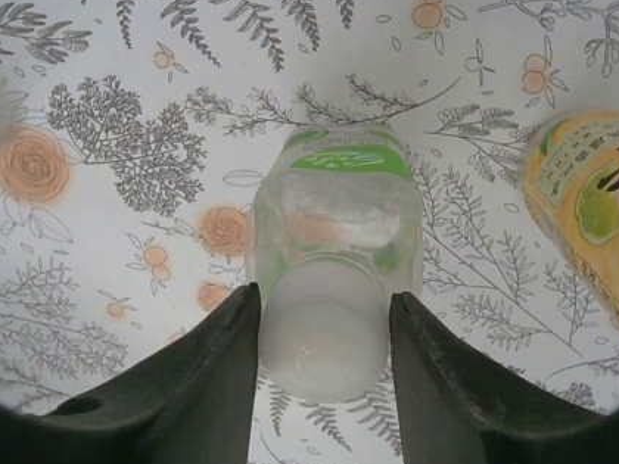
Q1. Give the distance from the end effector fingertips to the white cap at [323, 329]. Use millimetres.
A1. 16 millimetres

